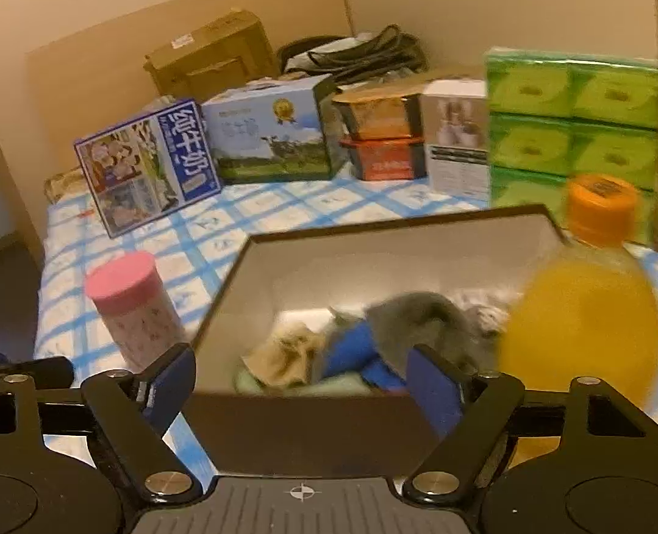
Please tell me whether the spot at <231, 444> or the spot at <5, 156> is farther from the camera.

The spot at <5, 156>, by depth.

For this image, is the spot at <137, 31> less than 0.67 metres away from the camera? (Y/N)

N

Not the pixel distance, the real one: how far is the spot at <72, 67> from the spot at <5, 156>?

Roughly 0.44 metres in a straight line.

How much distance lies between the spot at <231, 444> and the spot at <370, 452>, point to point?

They're about 0.11 metres apart.

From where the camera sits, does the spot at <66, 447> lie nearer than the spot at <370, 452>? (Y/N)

N

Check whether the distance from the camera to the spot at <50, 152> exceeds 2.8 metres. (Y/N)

N

